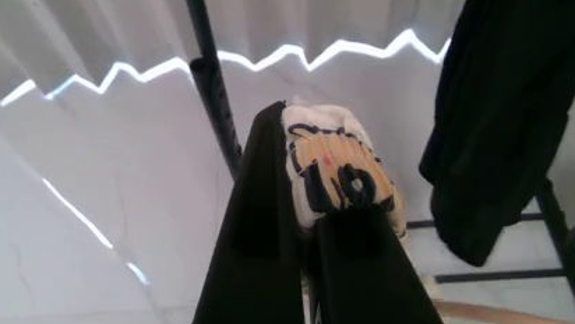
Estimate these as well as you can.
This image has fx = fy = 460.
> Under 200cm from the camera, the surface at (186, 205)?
Yes.
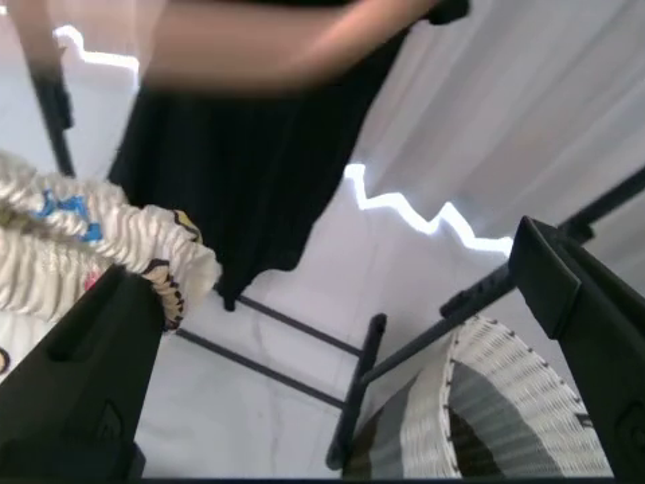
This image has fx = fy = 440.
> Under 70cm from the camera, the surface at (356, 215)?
No.
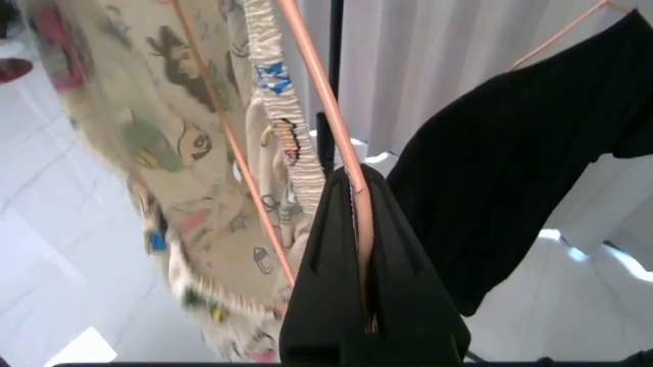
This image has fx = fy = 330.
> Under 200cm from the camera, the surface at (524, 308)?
Yes.
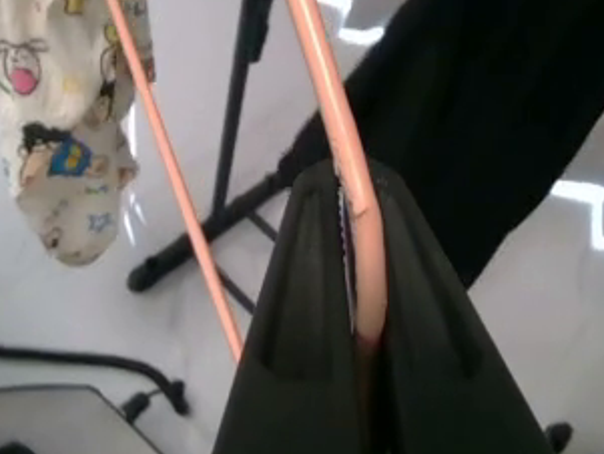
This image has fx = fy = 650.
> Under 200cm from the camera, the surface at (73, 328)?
Yes.
